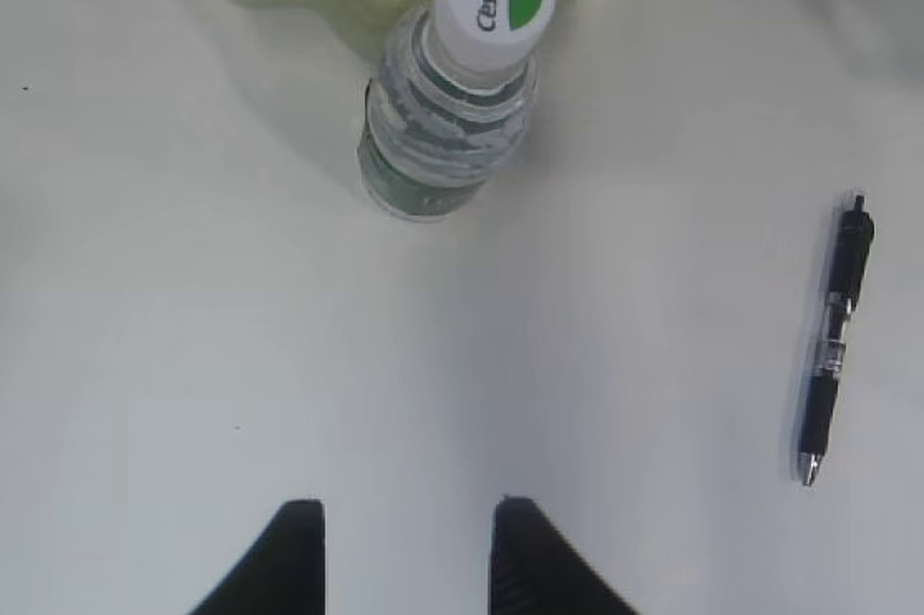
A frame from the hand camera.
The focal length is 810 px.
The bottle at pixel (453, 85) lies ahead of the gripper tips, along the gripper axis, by 0.167 m.
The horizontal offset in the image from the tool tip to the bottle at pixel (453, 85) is 0.015 m right.
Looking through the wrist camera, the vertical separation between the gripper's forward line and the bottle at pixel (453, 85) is 0.060 m up.
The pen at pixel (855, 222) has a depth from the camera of 0.411 m.
